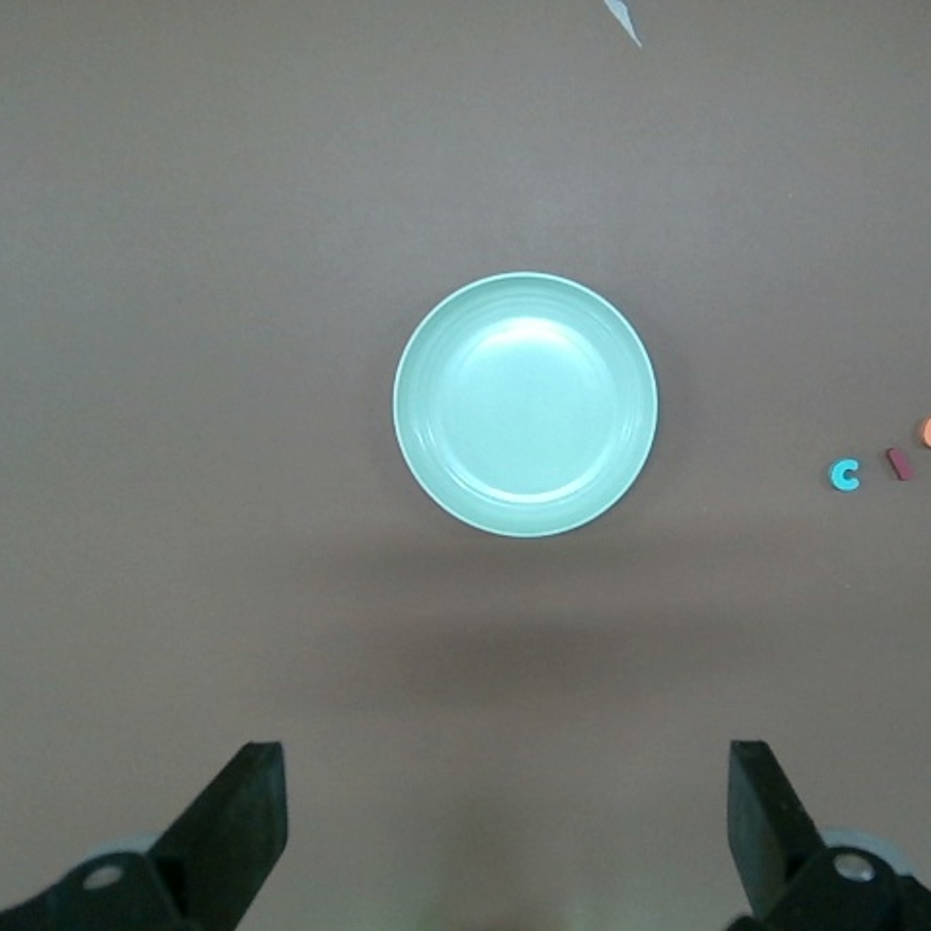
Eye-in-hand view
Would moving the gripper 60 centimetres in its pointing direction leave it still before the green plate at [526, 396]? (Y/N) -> N
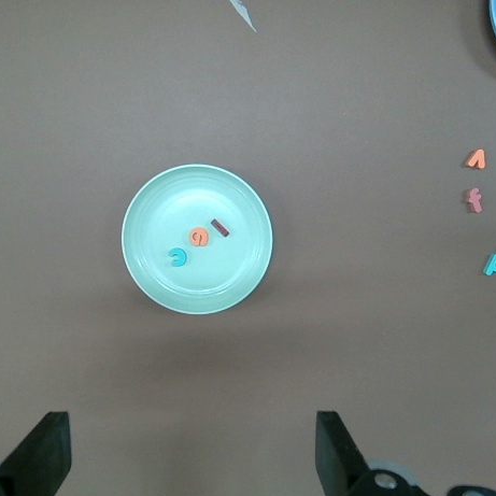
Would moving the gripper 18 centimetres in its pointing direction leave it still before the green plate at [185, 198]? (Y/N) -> Y
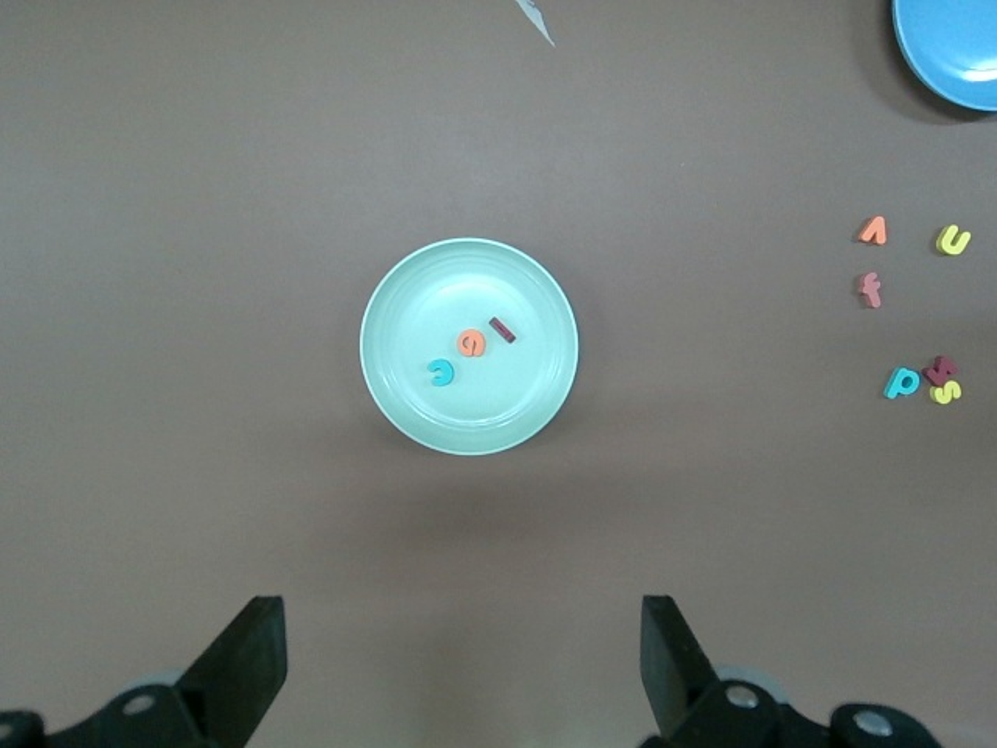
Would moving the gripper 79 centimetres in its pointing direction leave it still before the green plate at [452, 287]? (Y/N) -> N
